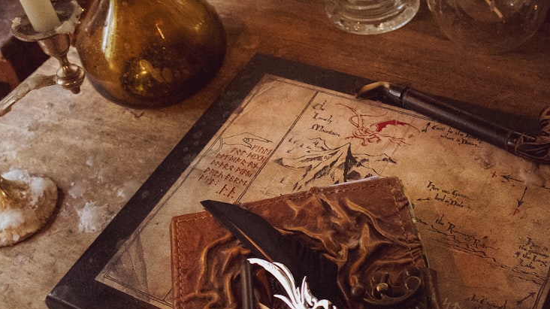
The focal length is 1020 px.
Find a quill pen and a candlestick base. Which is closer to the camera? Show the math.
Quill pen: pixel (277, 247), depth ≈ 90.2 cm
Candlestick base: pixel (10, 209), depth ≈ 107.7 cm
Depths: 90.2 < 107.7
Answer: quill pen
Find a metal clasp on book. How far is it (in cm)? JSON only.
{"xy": [394, 293], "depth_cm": 87.9}
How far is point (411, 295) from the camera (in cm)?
86.6
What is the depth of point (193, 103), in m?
1.177
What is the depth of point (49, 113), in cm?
120.7
